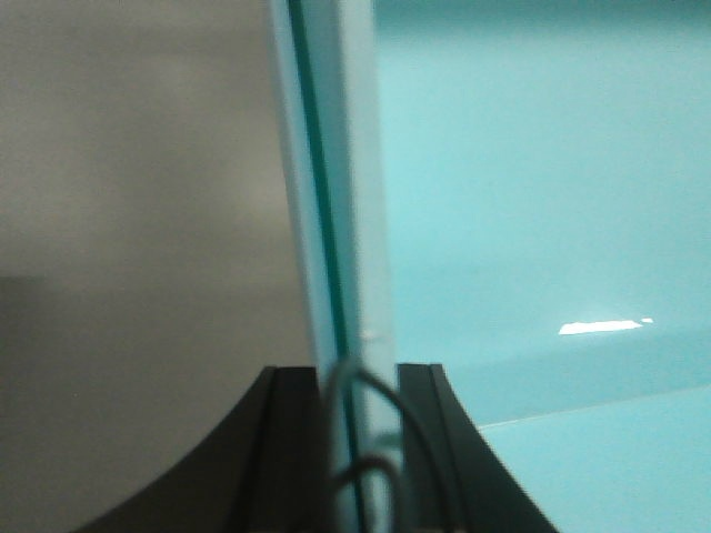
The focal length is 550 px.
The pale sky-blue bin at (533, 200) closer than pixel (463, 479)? no
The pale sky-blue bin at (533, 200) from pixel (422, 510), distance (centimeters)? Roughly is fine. about 13cm
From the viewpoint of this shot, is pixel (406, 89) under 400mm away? yes
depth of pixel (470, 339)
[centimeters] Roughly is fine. about 21cm
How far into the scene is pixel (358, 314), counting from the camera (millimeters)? about 87mm
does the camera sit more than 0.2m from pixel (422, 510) no
